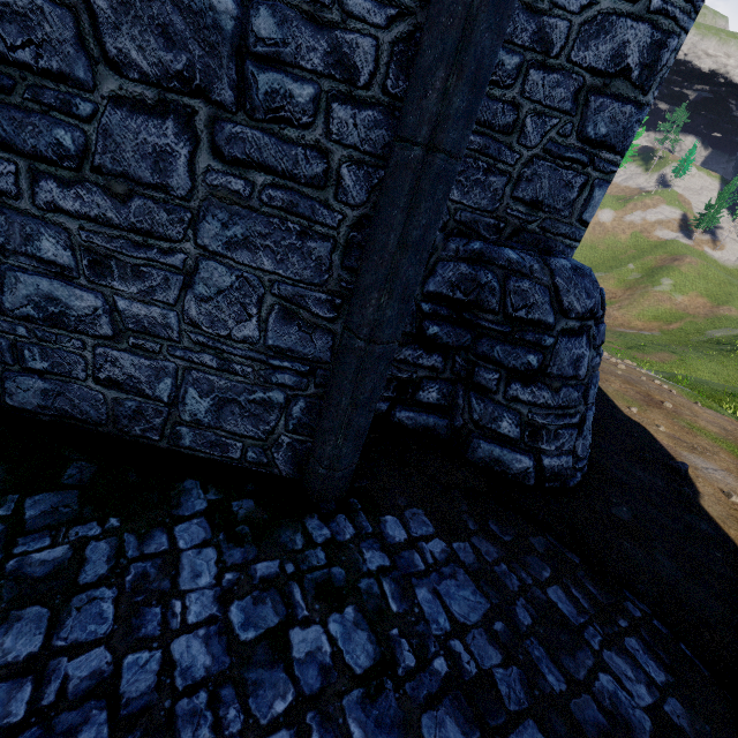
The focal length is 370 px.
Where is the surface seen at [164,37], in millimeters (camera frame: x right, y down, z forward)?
(-1258, -2037, 2268)

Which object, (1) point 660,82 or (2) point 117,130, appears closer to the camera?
(2) point 117,130

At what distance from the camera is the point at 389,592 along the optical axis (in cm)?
312

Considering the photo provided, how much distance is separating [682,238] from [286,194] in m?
83.9

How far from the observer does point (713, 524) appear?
5.33 meters

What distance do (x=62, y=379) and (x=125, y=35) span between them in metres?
2.75

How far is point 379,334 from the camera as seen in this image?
2.84m

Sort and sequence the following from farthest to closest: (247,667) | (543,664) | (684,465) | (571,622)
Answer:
(684,465)
(571,622)
(543,664)
(247,667)

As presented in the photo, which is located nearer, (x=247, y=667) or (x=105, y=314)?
(x=247, y=667)

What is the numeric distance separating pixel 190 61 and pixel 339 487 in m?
3.46

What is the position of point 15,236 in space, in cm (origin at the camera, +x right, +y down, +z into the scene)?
(-270, -101, 282)

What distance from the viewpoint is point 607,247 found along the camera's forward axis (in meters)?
64.2

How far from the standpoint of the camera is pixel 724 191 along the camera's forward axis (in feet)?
193

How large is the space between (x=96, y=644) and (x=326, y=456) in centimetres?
193

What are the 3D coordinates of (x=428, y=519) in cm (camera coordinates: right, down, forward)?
(64, 161, 396)

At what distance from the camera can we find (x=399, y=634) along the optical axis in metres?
2.85

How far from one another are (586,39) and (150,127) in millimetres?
4614

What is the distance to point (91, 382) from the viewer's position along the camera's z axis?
3379 millimetres

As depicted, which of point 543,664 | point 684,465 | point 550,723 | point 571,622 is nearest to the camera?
point 550,723

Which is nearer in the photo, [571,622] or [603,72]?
[571,622]

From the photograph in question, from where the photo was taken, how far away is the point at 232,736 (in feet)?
6.91

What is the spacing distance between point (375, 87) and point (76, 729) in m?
4.06

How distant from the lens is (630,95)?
14.0ft
